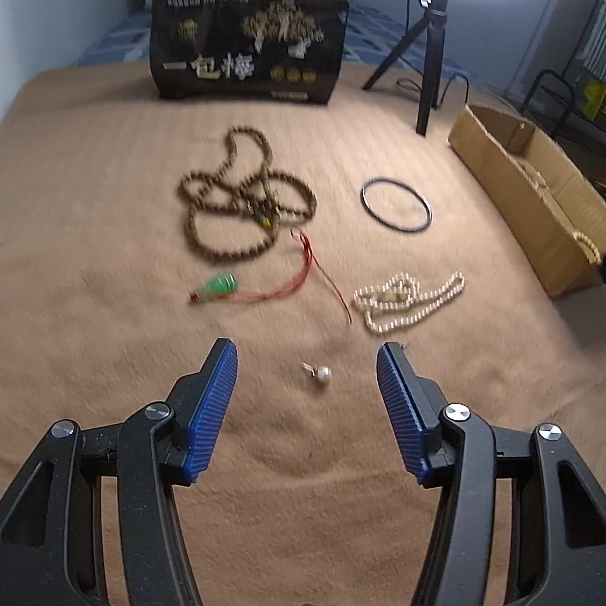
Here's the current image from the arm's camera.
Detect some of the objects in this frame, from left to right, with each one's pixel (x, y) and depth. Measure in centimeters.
- green pendant: [225, 284]; 21.6 cm
- brown bead necklace: [253, 197]; 26.6 cm
- white pearl necklace: [402, 292]; 23.8 cm

